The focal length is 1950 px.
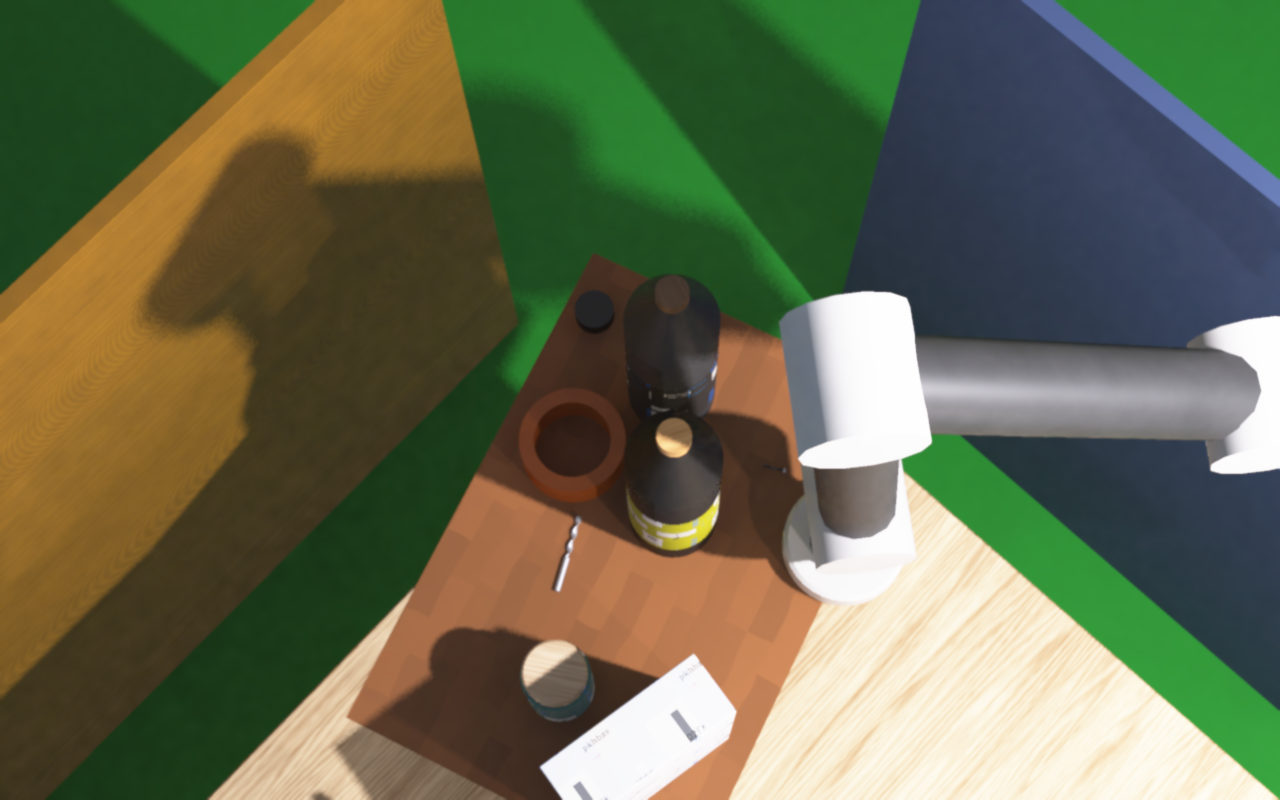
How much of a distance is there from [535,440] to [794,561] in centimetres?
28.3

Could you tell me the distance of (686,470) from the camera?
1676mm

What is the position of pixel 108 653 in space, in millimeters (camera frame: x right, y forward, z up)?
(-687, 2519, -327)

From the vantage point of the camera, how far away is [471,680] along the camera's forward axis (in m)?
1.90

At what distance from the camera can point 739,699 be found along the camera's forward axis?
6.210 feet

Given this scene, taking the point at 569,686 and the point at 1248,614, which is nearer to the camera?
the point at 569,686

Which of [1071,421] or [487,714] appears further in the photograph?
[487,714]

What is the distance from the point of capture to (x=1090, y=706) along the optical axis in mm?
1887

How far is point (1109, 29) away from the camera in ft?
9.98

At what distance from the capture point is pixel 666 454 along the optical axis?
1.65 meters

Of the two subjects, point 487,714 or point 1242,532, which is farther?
point 1242,532

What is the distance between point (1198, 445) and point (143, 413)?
118.3 cm

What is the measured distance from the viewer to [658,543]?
6.152 ft

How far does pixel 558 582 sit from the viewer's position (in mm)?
1920

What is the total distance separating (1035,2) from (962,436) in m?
1.18

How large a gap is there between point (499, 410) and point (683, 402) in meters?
1.06

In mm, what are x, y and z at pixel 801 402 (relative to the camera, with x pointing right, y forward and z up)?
(110, 1328, -2)
